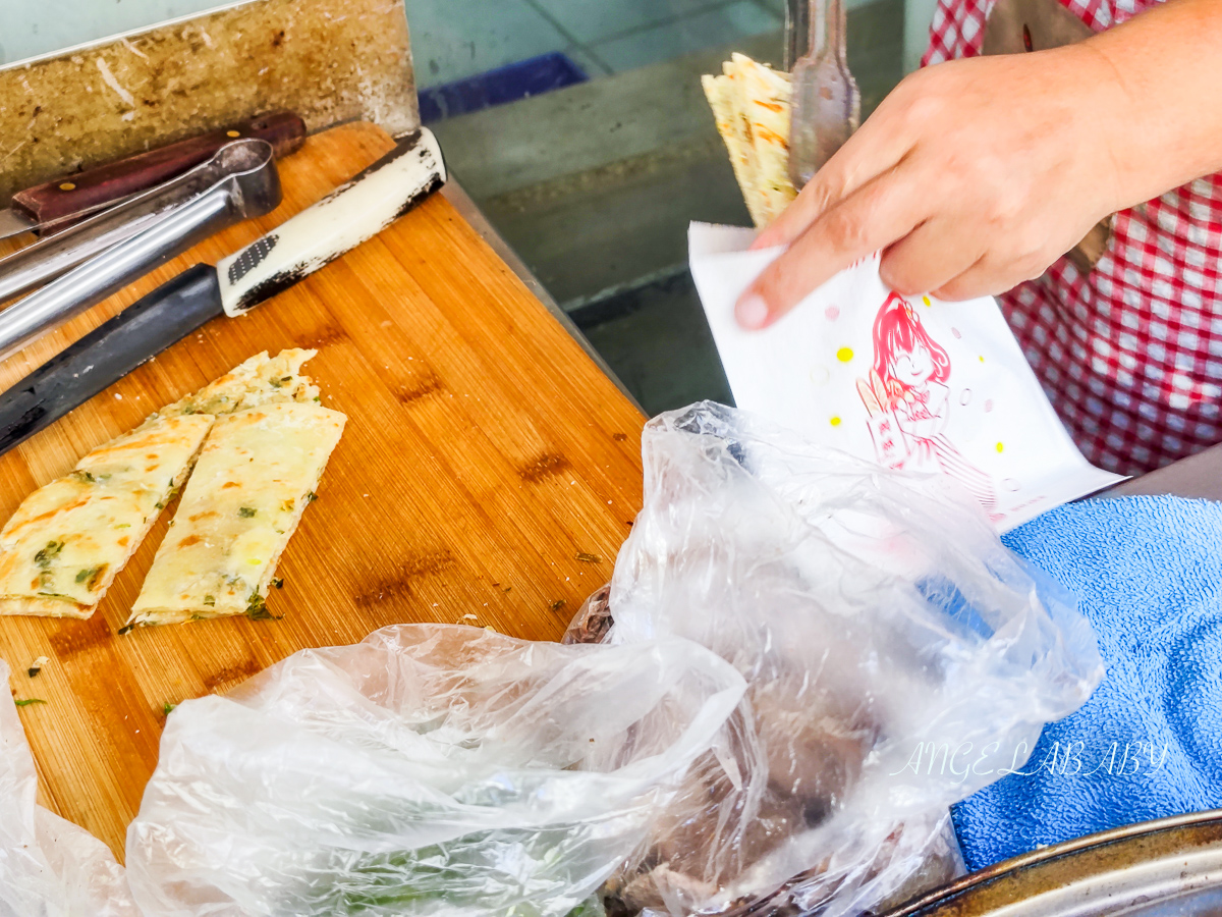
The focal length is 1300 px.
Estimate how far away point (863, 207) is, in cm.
43.5
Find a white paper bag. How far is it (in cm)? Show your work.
Location: (897, 381)
Edges: (691, 275), (1106, 484)
Size in the image = √((1106 - 691)² + (484 - 275)²) = 465 px
Actual size ≈ 17.0 cm
Depth = focal length · actual size / size in the image = 1300 · 17.0 / 465 = 47.5 cm
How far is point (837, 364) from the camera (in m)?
0.454
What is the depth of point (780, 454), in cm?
44.2
